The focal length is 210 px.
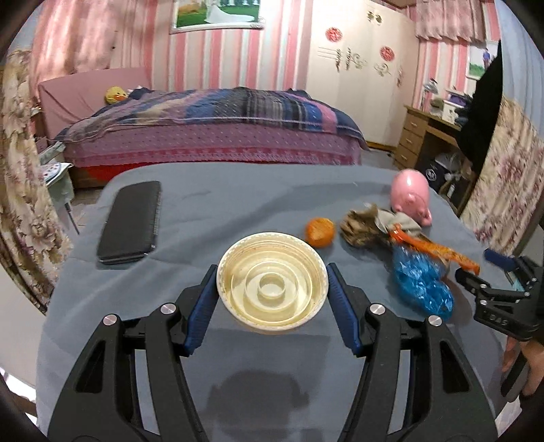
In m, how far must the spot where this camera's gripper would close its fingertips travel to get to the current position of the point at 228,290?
0.034

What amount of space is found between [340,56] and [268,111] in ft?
5.749

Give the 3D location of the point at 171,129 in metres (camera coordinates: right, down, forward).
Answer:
(-0.558, -0.483, 1.000)

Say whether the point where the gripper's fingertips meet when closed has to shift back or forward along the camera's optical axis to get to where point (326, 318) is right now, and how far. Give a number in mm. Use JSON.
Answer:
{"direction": "forward", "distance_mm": 43}

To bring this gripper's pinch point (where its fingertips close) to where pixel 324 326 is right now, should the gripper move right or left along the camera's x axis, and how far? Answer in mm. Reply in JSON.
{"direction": "right", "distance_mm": 47}

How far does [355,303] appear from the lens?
0.078m

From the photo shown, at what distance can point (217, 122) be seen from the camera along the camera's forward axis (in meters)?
1.016

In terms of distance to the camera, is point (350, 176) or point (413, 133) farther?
point (413, 133)

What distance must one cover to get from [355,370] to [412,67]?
10.953 feet

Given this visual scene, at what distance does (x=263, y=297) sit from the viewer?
4.29 inches

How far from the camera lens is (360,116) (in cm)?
230.9

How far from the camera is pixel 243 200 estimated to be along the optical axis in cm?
29.3

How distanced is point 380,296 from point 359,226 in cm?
9.2

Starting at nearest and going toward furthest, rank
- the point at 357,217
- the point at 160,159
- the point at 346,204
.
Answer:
the point at 357,217 < the point at 346,204 < the point at 160,159

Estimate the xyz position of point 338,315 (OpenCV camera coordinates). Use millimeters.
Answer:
(31, 45, 85)

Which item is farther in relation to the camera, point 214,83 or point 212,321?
point 214,83

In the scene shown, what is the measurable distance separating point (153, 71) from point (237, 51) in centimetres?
127.9

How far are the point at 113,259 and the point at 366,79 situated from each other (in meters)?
2.879

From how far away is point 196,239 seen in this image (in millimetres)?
227

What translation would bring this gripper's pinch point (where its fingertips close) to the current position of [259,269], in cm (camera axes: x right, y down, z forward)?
(-0.7, -0.4, -0.9)

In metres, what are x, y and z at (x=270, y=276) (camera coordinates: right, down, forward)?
(-0.001, 0.035, 0.120)

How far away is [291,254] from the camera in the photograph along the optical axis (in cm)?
12.7

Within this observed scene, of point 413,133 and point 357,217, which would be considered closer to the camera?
point 357,217

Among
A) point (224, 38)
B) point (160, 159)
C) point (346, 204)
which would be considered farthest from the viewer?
point (224, 38)

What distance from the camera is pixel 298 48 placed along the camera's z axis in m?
2.231

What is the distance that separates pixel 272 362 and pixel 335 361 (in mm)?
53

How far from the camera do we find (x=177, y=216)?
10.37 inches
